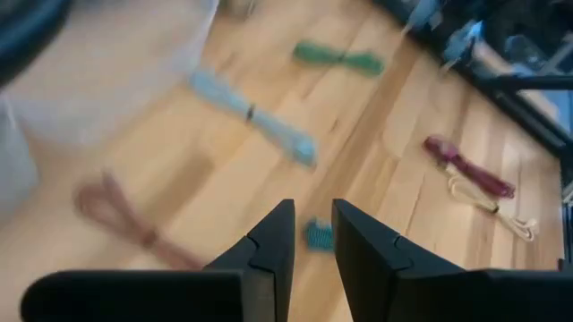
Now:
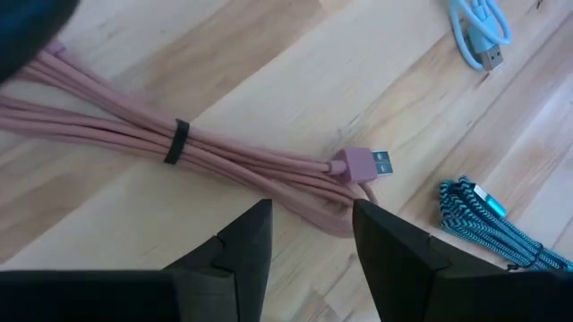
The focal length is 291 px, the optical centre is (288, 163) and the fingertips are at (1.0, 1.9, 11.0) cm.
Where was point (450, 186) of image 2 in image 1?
[309, 227]
